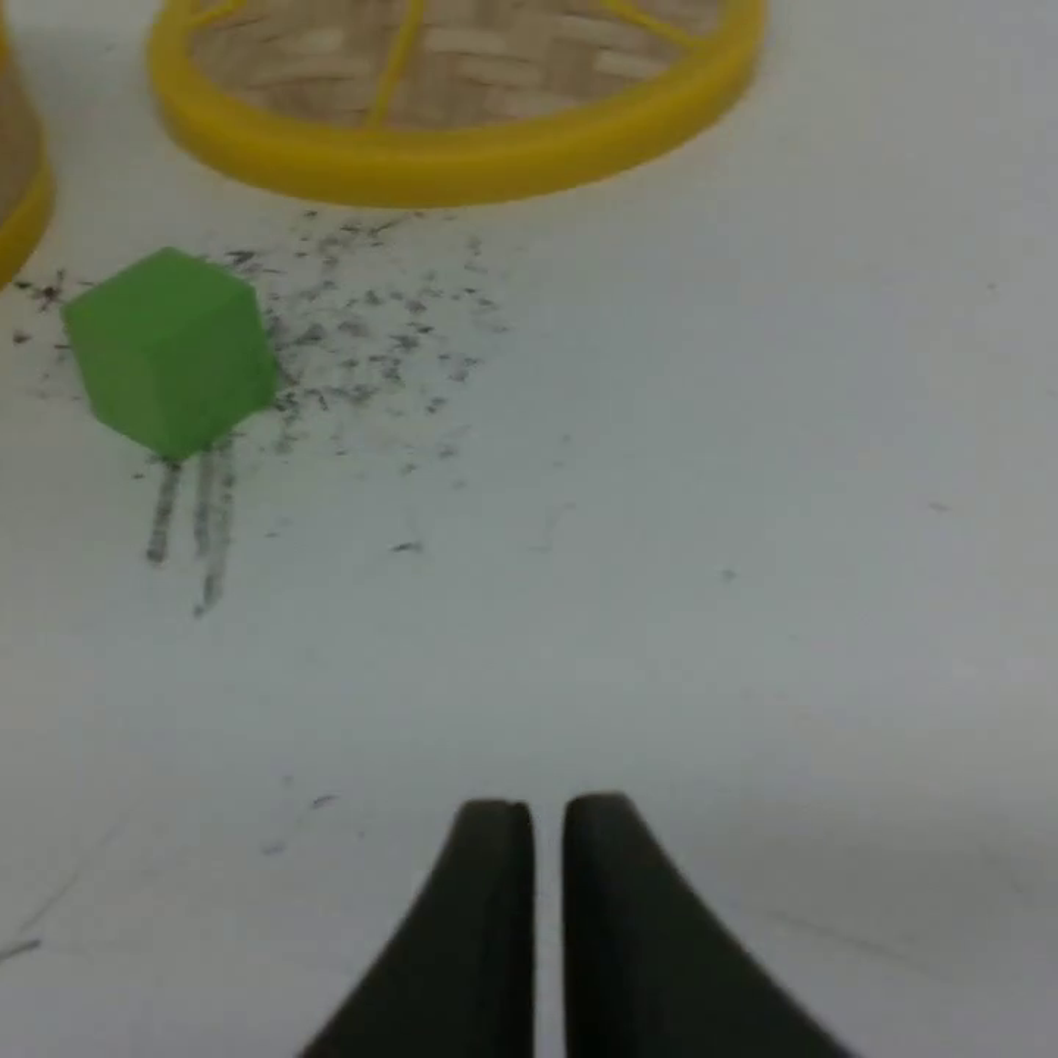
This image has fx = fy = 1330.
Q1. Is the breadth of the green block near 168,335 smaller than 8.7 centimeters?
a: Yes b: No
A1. a

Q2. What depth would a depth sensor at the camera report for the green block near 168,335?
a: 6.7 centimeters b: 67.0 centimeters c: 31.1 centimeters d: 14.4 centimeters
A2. c

